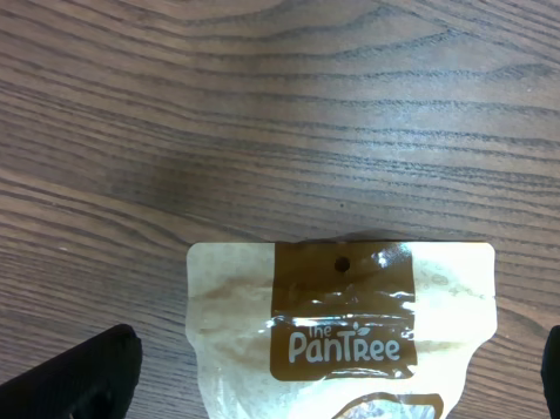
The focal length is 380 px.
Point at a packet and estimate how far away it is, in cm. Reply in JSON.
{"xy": [339, 329], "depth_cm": 18.7}
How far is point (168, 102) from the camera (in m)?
0.177
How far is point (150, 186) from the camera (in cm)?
18.4
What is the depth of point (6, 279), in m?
0.189
